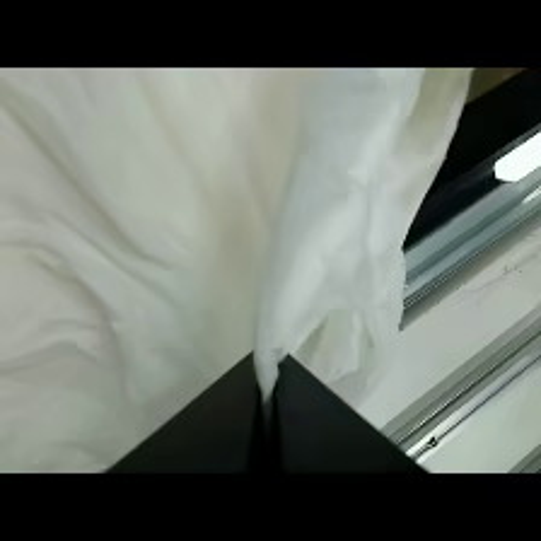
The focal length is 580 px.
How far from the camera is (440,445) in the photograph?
437mm

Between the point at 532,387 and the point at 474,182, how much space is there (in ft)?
0.607

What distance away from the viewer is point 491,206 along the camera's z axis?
1.340 ft

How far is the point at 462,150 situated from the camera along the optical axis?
15.13 inches

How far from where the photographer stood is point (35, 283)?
0.777 feet

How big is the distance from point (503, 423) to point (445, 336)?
4.31 inches

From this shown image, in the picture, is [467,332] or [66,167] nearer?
[66,167]

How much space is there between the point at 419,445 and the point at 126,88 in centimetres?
32.9

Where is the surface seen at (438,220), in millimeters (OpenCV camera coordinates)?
(125, -40, 390)

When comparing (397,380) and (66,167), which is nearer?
(66,167)

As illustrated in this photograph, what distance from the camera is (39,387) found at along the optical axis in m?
0.255

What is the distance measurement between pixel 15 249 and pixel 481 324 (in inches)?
13.11

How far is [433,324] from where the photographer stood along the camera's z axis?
40.7 cm

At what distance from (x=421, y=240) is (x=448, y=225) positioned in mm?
24

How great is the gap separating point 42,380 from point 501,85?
339 mm

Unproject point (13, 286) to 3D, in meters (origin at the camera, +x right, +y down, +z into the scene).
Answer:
(-0.096, 0.003, 0.232)

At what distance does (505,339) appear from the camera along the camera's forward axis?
0.442m

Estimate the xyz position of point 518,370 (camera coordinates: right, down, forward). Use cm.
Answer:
(20.6, 7.1, 45.1)

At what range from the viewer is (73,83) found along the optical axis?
0.719ft

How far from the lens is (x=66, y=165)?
0.226m

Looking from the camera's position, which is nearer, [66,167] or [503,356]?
[66,167]
